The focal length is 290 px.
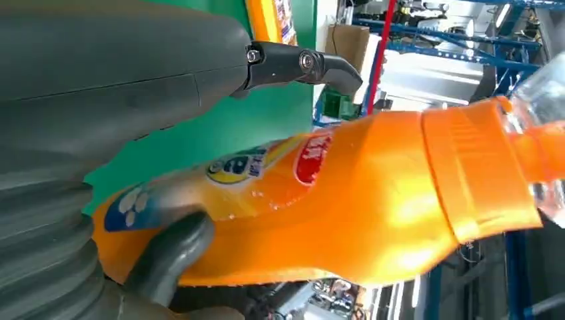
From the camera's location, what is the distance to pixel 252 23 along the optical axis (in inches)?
17.78

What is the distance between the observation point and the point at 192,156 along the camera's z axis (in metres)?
0.445

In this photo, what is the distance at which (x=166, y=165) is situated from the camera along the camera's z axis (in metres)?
0.390

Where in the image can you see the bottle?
(320, 201)

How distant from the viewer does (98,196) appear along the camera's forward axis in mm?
296

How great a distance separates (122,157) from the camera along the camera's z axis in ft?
1.042
